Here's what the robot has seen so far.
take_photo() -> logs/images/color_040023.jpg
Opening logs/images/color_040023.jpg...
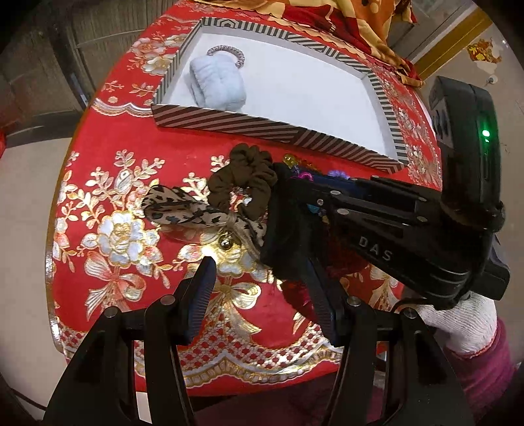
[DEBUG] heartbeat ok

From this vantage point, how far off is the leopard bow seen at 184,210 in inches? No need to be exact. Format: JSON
{"value_in": 5}
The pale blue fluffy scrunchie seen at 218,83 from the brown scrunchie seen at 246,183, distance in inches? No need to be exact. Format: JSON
{"value_in": 4}
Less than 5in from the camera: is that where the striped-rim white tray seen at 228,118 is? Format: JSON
{"value": false}
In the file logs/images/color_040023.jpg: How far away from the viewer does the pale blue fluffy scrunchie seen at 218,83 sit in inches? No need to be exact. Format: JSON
{"value_in": 7}
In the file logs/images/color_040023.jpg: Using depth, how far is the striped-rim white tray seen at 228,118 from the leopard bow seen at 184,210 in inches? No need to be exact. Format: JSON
{"value_in": 4}
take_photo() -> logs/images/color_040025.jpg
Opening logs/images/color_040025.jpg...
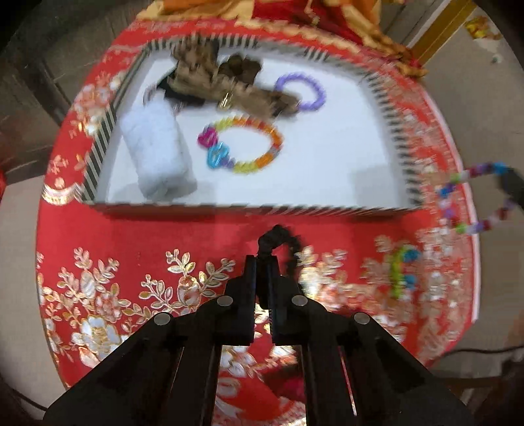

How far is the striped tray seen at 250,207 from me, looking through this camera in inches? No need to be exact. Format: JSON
{"value_in": 5}
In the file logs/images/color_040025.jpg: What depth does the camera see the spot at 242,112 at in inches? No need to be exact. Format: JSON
{"value_in": 7}
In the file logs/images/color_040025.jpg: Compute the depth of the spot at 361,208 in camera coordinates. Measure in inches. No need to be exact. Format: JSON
{"value_in": 6}
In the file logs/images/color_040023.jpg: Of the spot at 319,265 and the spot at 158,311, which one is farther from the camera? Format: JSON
{"value": "spot at 319,265"}
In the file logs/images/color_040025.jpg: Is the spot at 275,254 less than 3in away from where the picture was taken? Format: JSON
{"value": false}
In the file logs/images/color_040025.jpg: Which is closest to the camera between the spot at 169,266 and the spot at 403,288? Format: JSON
{"value": "spot at 169,266"}
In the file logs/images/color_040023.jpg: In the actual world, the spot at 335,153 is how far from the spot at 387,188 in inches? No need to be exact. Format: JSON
{"value_in": 4}
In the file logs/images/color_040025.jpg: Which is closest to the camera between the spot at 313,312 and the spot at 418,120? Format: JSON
{"value": "spot at 313,312"}
